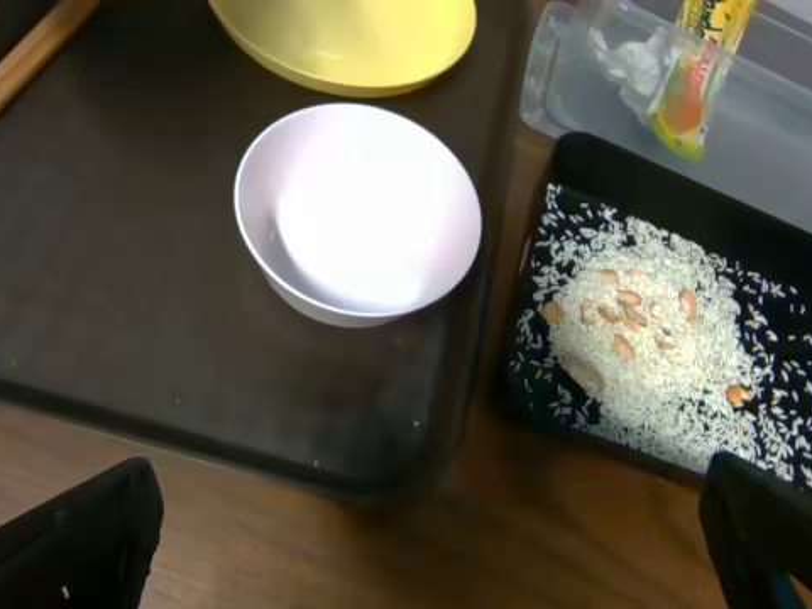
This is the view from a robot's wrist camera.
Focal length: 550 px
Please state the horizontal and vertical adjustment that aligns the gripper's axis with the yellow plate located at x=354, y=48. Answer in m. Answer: 0.046 meters to the left, then 0.073 meters up
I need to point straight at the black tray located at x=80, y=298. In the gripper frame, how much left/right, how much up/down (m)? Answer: 0.162 meters to the left, then 0.035 meters down
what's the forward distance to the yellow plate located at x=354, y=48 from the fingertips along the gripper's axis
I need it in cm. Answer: 33.0 centimeters
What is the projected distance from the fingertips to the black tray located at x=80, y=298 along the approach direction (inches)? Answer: 6.4 inches
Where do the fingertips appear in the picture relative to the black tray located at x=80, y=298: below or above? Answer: below
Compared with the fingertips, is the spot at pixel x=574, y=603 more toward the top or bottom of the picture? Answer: bottom
